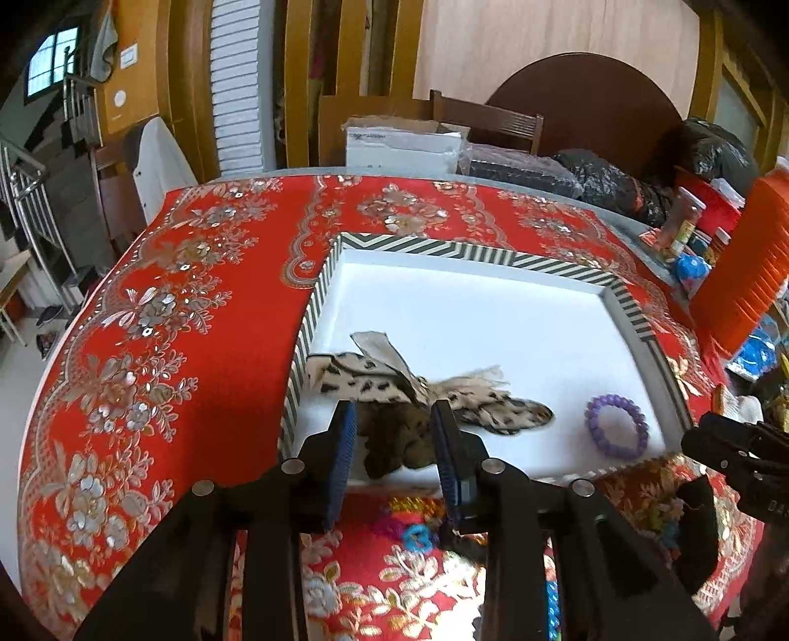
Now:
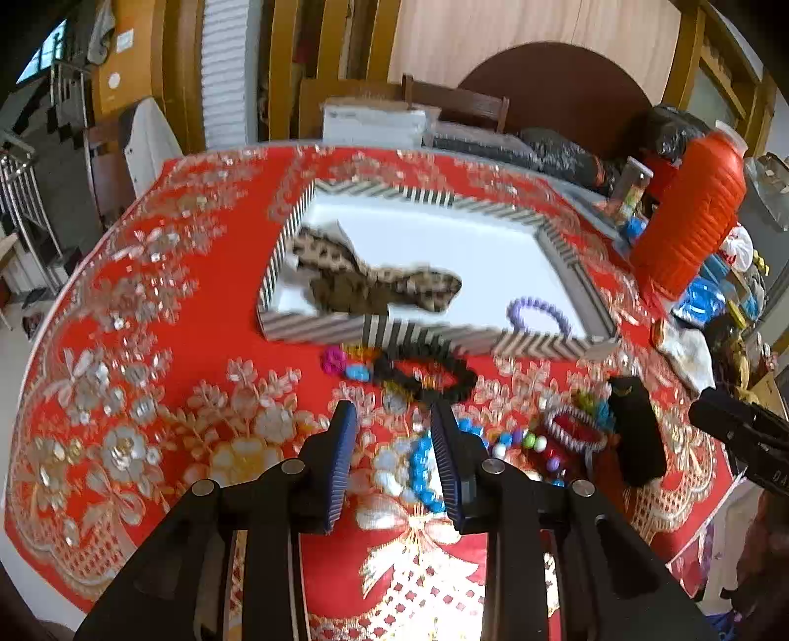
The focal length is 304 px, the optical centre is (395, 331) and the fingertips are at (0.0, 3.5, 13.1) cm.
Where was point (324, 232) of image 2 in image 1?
[367, 355]
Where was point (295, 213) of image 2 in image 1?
[322, 282]
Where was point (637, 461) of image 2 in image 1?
[693, 567]
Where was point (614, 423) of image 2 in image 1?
[678, 535]
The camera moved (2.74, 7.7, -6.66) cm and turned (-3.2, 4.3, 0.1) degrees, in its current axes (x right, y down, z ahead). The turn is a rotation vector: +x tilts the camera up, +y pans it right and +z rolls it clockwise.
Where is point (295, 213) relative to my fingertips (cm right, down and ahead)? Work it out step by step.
In image 1: (322, 282)
Lens distortion: too large to triangulate
Depth ≈ 28.8 cm
Right of the camera ≈ -10.4 cm
Down from the camera ≈ -12.3 cm
Offset = (right, down, depth) - fingertips = (-10.4, -12.3, 28.8) - (0.0, 3.5, 13.1) = (-10.4, -15.8, 15.7) cm
Would the fingertips close on that exact spot? no
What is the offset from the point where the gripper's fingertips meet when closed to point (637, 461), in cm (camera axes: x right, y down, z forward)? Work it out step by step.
In image 1: (693, 567)
Lens distortion: too large to triangulate
Depth ≈ 18.1 cm
Right of the camera ≈ 20.9 cm
Down from the camera ≈ 11.2 cm
Offset = (right, down, depth) - fingertips = (20.9, 11.2, 18.1) - (0.0, 3.5, 13.1) = (20.9, 7.7, 5.0) cm
Would the fingertips close on that exact spot? no
